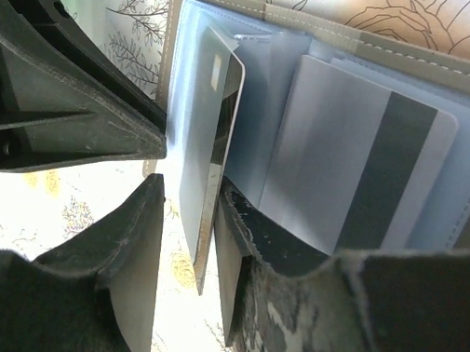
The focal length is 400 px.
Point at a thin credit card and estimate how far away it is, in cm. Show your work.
Location: (365, 140)
Opposite edges: (277, 138), (426, 198)
Size in pixels = sqrt((426 - 277)**2 + (198 - 138)**2) = 161 px
True size ~ 5.0 cm
Depth = focal length * true size / size in pixels = 400 * 5.0 / 161 = 12.4 cm
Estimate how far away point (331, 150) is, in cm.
13.0
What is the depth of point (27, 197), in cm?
34.5
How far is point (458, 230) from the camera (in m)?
0.115
